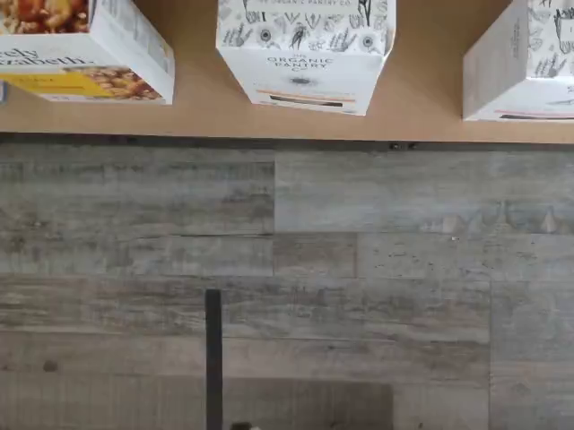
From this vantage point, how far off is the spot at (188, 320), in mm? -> 638 mm
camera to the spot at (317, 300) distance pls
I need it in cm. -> 62.8 cm
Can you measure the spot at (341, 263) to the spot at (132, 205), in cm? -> 25.7 cm
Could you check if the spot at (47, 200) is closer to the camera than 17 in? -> nope
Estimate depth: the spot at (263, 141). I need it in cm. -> 63.5 cm
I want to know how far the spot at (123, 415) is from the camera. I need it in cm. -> 64.3 cm
